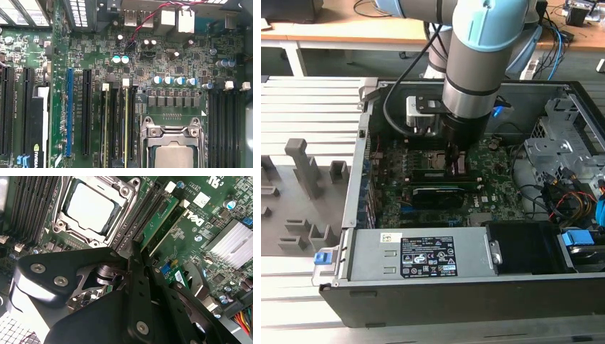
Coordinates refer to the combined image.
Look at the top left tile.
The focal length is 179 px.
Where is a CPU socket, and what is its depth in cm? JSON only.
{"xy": [174, 158], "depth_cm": 19.4}
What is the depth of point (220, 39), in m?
0.21
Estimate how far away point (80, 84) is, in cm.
19.4
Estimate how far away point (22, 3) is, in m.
0.14
